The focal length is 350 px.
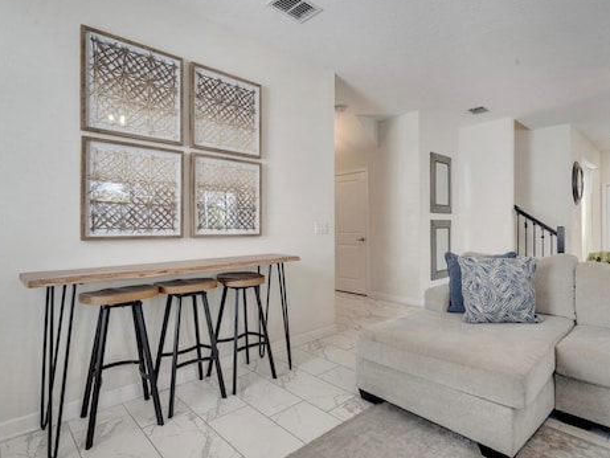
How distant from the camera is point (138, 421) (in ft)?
6.51

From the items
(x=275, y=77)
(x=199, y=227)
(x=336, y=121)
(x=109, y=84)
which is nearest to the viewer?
(x=109, y=84)

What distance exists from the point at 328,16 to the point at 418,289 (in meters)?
3.48

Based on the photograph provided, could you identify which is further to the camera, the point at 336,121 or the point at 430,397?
the point at 336,121

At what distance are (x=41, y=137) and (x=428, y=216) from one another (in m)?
4.26

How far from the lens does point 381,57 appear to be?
3205 mm

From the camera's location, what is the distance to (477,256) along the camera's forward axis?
270 cm

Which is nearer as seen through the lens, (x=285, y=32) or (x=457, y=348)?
(x=457, y=348)

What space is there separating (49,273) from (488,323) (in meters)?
2.53

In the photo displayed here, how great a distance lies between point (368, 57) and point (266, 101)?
106 centimetres

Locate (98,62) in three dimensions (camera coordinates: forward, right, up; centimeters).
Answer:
(207, -124, 100)

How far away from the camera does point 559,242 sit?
5.07 metres

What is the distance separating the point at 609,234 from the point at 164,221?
336 inches

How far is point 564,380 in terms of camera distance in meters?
1.94

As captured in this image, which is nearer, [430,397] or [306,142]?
[430,397]

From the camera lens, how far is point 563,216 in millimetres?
5479

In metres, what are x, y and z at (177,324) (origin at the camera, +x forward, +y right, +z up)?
(2.12, -0.77, -0.57)

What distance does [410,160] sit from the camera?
186 inches

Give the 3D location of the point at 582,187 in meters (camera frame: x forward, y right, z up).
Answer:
(6.11, 4.80, 0.73)

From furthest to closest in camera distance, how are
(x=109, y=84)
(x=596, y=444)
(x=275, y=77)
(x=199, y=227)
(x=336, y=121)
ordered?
(x=336, y=121) → (x=275, y=77) → (x=199, y=227) → (x=109, y=84) → (x=596, y=444)

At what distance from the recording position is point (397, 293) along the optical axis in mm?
4942

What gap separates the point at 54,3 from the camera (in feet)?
6.37

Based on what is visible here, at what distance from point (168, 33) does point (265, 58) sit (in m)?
0.83
